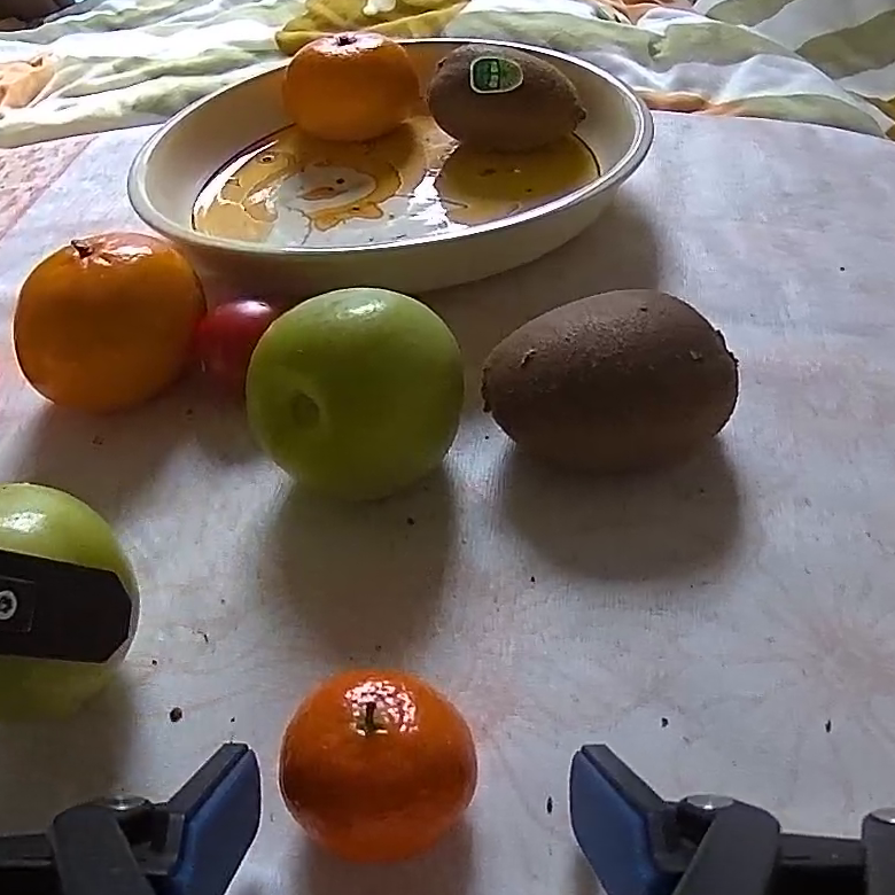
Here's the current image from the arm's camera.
How far away from the viewer does the dimpled mandarin sit, in inches?
approximately 5.0 inches
How much jaw opening does the dimpled mandarin require, in inches?
approximately 1.3 inches
